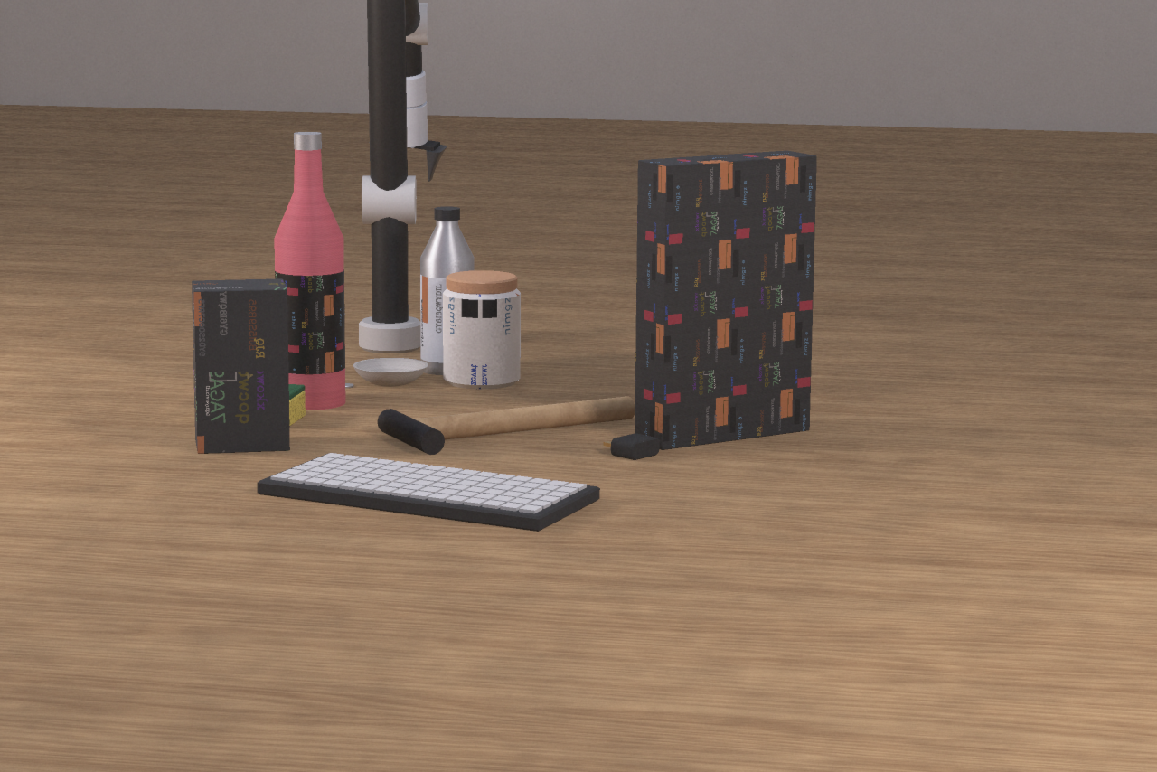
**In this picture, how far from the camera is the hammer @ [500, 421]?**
approximately 2.70 m

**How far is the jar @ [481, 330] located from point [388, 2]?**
approximately 0.42 m

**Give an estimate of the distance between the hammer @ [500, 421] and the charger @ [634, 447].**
approximately 0.17 m

